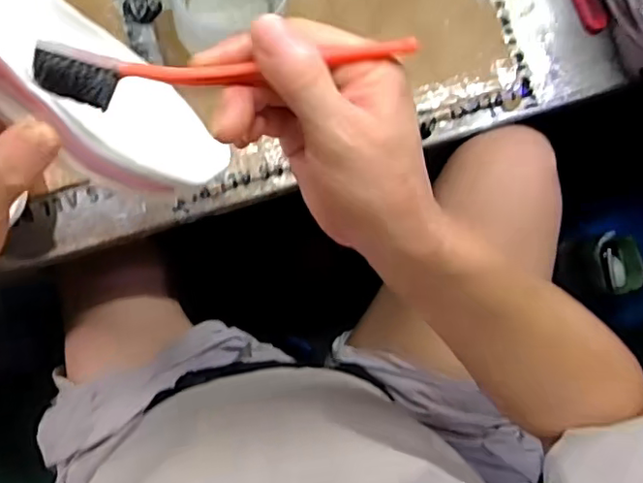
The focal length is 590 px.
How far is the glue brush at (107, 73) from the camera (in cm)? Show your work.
Edge pixels: (33, 54), (414, 51)
Real size parallel to the image plane ≈ 16.9 cm
Apparent size = √((414 − 33)² + (54 − 51)²) = 381 px
Depth = focal length × real size / apparent size = 590 × 16.9 / 381 = 26.2 cm
